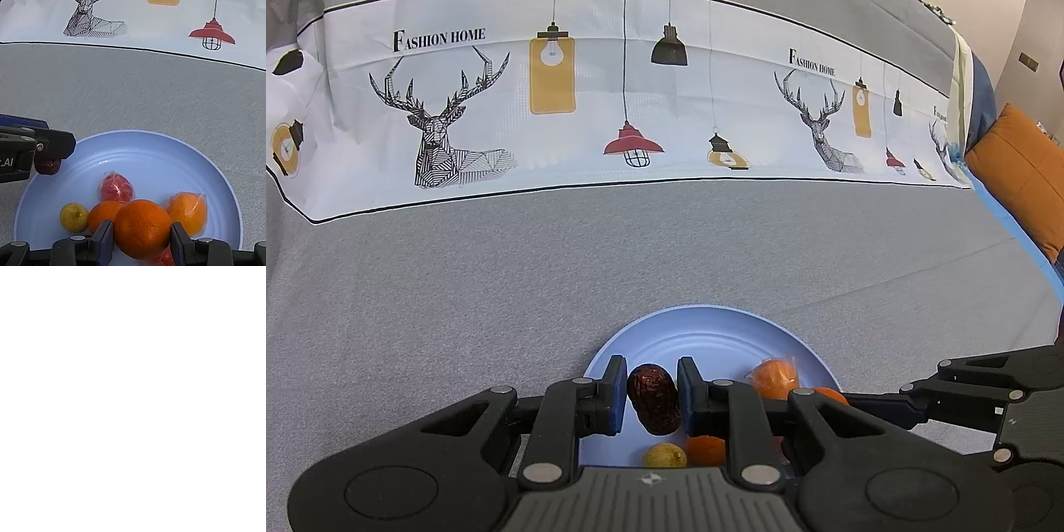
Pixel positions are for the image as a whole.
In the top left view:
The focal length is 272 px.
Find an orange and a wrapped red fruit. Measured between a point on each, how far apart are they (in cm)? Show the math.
Orange: at (141, 223), depth ~ 13.3 cm
Wrapped red fruit: at (115, 188), depth ~ 23.6 cm
Offset across the image ~ 2.5 cm
Depth offset = 23.6 - 13.3 = 10.3 cm
Total distance = sqrt(offset across the image**2 + depth offset**2) = sqrt(2.5**2 + 10.3**2) = 10.6 cm
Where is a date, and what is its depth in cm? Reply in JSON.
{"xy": [46, 166], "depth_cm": 17.2}
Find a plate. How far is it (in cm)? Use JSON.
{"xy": [159, 152], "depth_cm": 28.3}
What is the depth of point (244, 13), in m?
0.42
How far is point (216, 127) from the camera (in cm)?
32.4
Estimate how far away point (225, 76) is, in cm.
38.3
